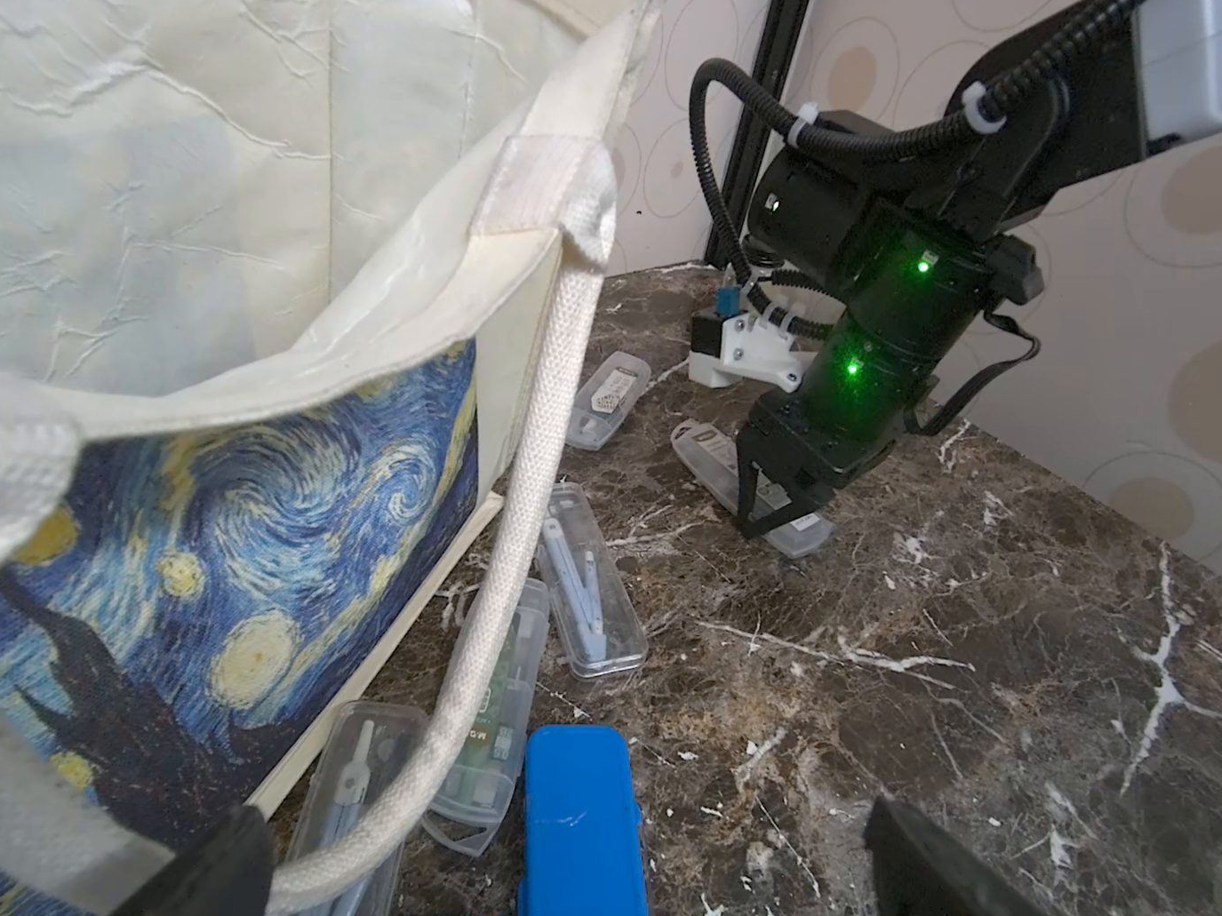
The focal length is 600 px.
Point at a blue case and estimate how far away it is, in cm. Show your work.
Pixel: (583, 891)
Opposite edges: (524, 885), (643, 877)
Size in the image = √((643 − 524)² + (885 − 877)²) = 119 px
True size ≈ 5.1 cm
Depth = focal length × true size / size in the image = 600 × 5.1 / 119 = 25.7 cm
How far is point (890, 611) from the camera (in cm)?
39.6
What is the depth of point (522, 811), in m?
0.283
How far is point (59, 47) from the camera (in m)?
0.189
